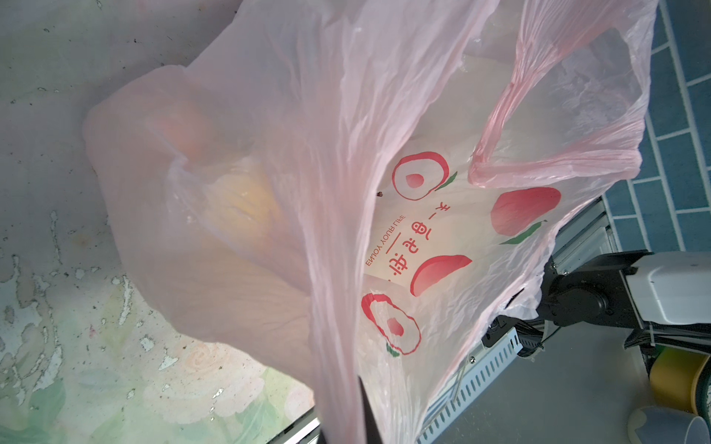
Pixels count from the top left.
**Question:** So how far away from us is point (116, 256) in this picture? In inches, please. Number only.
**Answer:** 9

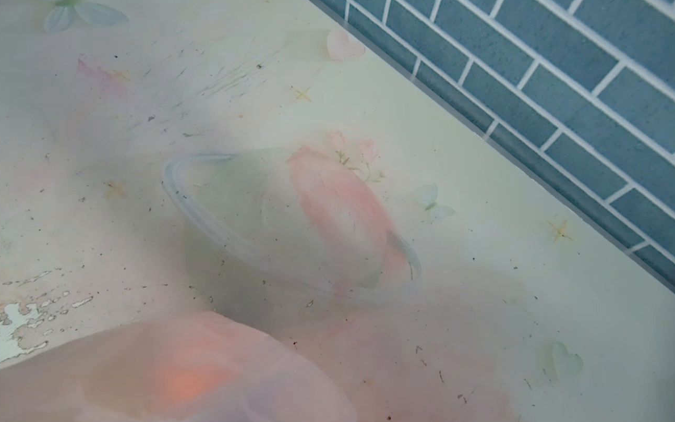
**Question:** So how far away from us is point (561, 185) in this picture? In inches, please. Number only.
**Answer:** 17

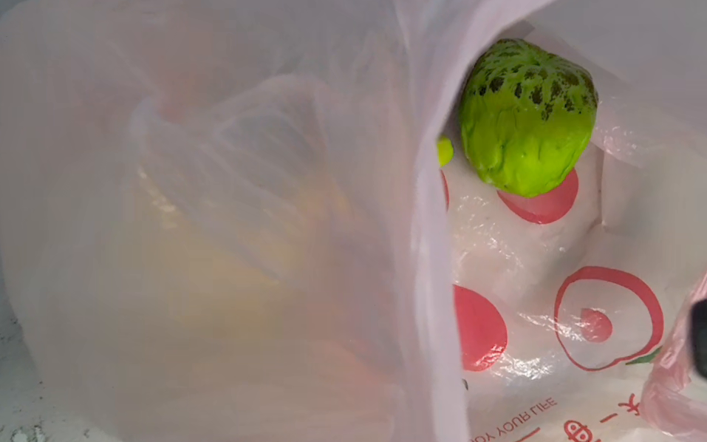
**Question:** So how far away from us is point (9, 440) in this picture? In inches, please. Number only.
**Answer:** 10

